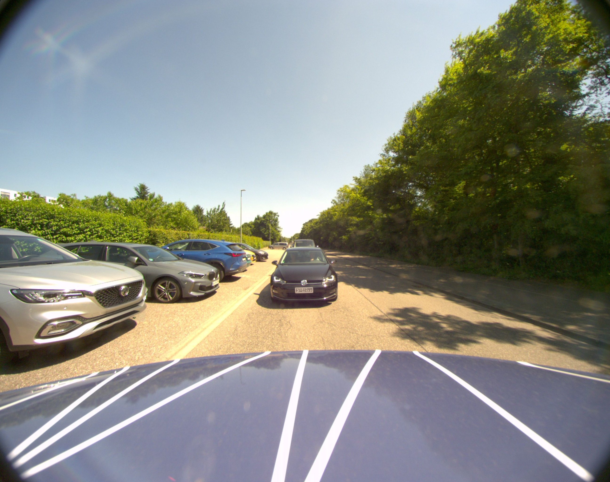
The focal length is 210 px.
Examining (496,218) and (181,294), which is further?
(496,218)

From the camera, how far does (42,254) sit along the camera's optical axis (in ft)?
12.1

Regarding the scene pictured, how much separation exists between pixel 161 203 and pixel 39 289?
49.9 ft

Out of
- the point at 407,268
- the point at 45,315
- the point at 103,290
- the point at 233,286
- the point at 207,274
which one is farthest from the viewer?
the point at 407,268

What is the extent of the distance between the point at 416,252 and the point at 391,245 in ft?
17.9

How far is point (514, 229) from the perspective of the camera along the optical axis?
28.3 ft

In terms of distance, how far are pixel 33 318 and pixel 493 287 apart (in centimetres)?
1218

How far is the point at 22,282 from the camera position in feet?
9.16

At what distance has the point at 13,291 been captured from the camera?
96.1 inches

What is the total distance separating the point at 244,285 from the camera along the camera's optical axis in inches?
339

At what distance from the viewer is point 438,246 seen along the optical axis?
17.4 meters

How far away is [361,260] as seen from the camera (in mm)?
21749

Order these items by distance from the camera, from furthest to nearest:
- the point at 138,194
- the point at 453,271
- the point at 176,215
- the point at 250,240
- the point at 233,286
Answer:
the point at 138,194
the point at 250,240
the point at 176,215
the point at 453,271
the point at 233,286

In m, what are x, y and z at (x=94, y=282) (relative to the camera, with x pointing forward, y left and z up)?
(3.21, 3.17, -0.58)

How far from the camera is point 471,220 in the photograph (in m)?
11.4

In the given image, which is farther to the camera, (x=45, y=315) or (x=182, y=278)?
(x=182, y=278)

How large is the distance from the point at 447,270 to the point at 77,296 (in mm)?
16083

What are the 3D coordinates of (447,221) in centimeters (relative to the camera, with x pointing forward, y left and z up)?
(1400, -927, 146)

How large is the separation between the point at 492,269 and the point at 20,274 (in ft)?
51.7

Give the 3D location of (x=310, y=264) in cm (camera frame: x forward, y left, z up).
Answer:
(732, -13, -72)

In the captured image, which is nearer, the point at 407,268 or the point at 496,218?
the point at 496,218

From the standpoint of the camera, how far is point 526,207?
8578 millimetres

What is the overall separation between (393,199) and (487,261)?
943cm
